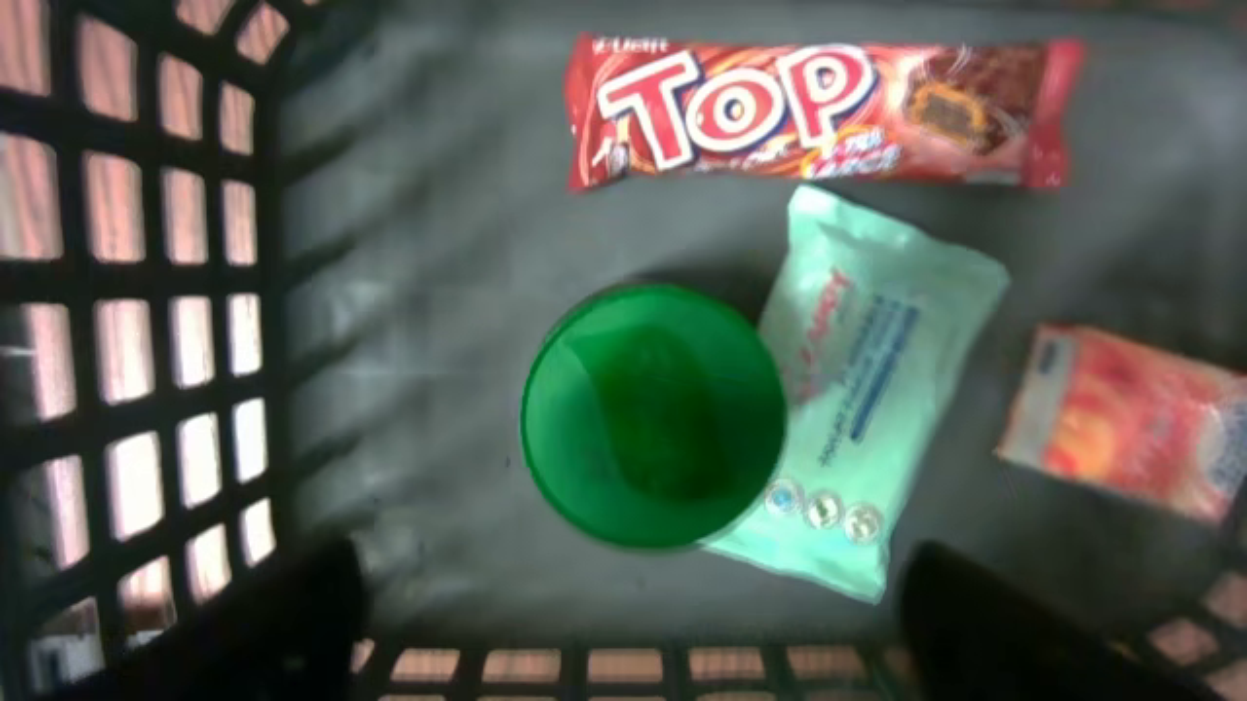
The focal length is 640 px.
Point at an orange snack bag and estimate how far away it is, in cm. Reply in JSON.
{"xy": [1127, 419], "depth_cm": 21.2}
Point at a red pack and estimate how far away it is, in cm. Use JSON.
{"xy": [829, 110], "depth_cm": 20.7}
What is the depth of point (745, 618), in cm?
24.4
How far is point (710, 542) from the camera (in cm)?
23.3
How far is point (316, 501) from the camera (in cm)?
23.4
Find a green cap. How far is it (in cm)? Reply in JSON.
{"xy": [651, 411], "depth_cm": 15.0}
